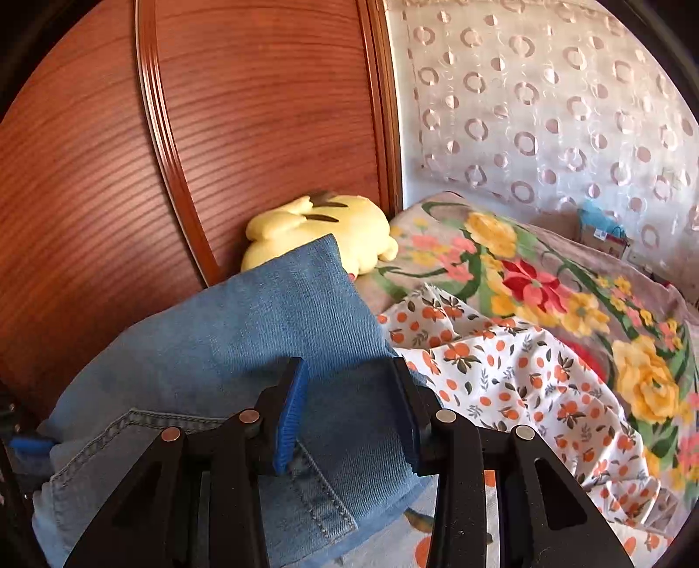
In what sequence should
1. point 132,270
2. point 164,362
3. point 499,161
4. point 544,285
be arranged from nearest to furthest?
point 164,362 < point 132,270 < point 544,285 < point 499,161

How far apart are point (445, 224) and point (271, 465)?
88.8 centimetres

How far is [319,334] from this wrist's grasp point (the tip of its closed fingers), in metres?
0.03

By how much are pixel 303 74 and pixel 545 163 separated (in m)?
1.34

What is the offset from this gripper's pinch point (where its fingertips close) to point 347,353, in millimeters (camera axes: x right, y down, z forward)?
(-1, -9, 8)

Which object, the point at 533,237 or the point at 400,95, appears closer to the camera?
the point at 533,237

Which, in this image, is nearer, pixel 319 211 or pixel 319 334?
pixel 319 334

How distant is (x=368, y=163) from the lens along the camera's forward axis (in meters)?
0.84

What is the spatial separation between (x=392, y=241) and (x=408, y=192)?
136.4 cm

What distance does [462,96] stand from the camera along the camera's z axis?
1169 millimetres

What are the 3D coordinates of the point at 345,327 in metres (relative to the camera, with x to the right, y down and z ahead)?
(-0.001, 0.015, 0.142)

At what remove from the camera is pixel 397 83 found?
53.68 inches

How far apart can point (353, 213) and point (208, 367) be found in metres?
0.56

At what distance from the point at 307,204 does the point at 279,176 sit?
11.5cm

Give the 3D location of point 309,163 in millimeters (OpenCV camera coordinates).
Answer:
(-102, -370, 679)

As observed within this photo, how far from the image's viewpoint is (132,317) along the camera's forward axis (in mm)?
496

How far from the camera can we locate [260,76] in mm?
462

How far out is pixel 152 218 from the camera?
0.46 meters

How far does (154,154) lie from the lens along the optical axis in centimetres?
40.2

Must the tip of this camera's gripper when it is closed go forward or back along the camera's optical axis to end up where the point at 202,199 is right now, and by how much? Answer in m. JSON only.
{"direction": "forward", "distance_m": 0.386}

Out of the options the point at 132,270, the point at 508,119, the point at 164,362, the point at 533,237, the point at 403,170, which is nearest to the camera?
the point at 164,362

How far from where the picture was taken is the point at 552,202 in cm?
116.7

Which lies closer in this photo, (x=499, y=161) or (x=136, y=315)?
(x=136, y=315)

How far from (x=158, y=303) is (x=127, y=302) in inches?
3.33

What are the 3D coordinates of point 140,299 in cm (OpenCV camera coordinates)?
(-47.8, 0.2, 50.1)

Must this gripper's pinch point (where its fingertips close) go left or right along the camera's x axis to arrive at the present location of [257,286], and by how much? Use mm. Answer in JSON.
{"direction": "left", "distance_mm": 53}

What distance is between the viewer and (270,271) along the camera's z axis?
158mm
